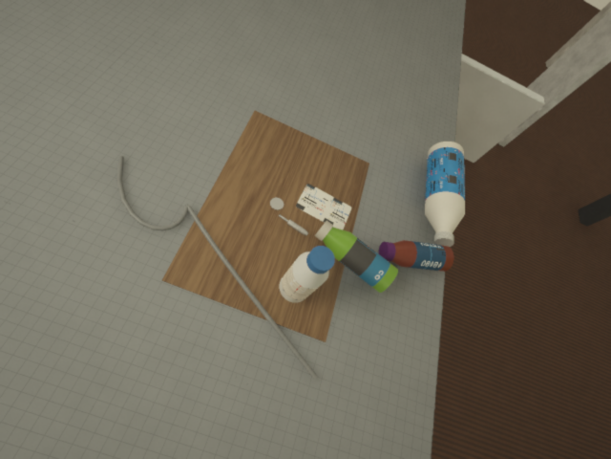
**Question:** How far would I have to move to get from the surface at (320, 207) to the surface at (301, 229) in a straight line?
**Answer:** ~6 centimetres.

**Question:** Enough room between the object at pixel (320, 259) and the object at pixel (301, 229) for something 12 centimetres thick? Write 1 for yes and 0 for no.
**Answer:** 0

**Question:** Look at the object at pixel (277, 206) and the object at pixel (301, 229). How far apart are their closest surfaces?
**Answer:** ~1 centimetre.

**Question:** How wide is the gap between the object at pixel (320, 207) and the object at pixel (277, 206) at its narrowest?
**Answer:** ~2 centimetres.

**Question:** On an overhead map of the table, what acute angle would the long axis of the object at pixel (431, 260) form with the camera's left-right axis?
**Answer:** ~1 degree.

